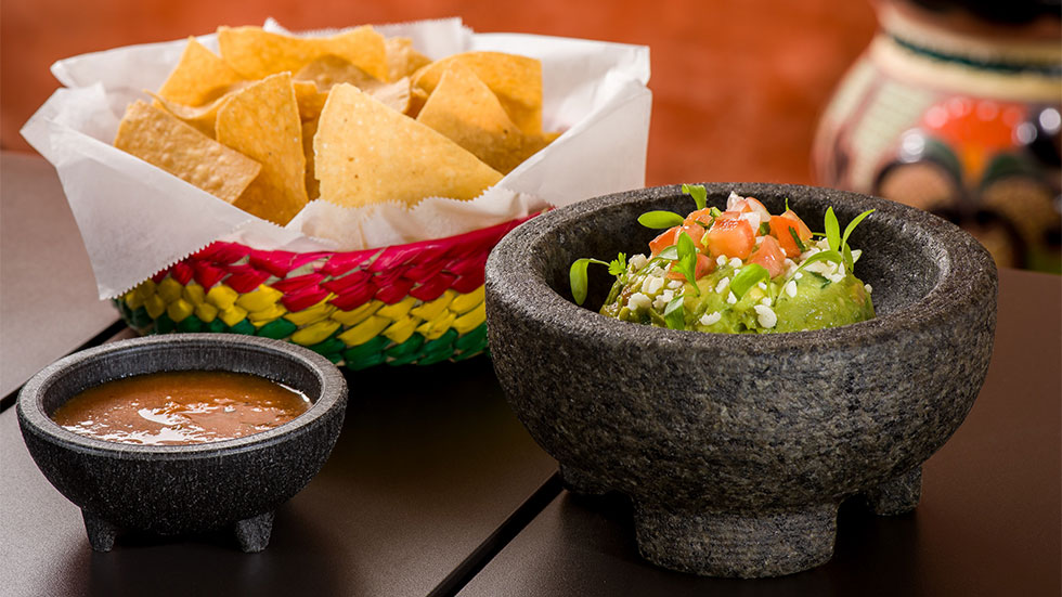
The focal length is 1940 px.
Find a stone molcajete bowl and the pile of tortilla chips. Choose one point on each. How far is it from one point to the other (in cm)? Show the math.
Stone molcajete bowl: at (742, 397), depth ≈ 62.6 cm
Pile of tortilla chips: at (338, 120), depth ≈ 80.4 cm
Gap across the image ≈ 18.2 cm
Depth gap = 80.4 − 62.6 = 17.8 cm
Straight-line distance = √(gap across the image² + depth gap²) = √(18.2² + 17.8²) = 25.5 cm
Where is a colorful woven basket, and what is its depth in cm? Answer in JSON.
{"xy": [329, 299], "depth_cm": 78.1}
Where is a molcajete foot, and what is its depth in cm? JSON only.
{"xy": [736, 541], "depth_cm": 67.0}
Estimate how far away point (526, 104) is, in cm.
91.3
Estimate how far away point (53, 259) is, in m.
0.94
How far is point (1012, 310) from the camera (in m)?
0.89
